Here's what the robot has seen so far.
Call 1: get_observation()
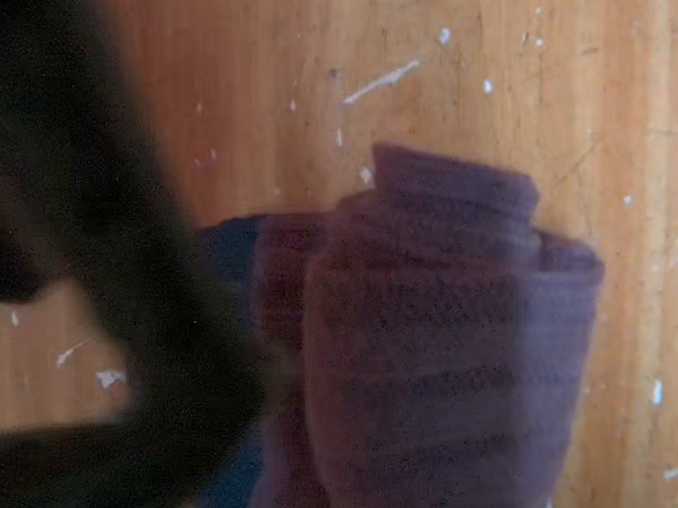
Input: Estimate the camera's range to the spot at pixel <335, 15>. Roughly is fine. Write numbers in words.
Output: Thirteen centimetres.
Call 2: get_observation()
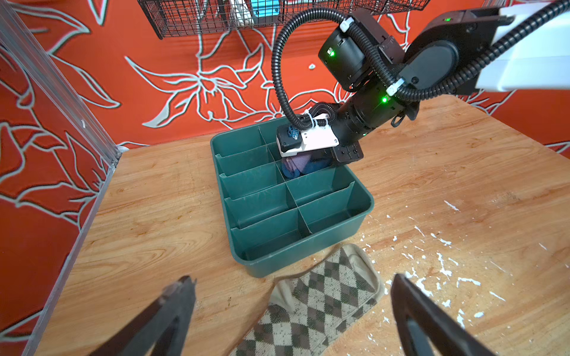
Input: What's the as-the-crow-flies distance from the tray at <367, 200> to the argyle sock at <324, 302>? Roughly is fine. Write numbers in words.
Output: Sixteen centimetres.
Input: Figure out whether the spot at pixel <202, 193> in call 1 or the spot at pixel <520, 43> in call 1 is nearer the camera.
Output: The spot at pixel <520, 43> in call 1.
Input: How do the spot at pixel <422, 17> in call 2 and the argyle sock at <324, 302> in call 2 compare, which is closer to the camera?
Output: The argyle sock at <324, 302> in call 2.
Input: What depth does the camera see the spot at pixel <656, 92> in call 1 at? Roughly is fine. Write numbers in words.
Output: Nine centimetres.
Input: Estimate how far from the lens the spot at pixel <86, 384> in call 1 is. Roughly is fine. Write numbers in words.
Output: Nineteen centimetres.
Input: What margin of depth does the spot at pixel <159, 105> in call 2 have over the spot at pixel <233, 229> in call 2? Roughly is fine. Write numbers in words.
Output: Twenty-four centimetres.
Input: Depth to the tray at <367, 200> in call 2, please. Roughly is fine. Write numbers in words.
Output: Thirty-four centimetres.
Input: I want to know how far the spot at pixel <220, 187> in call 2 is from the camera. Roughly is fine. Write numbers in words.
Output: Thirty-six centimetres.
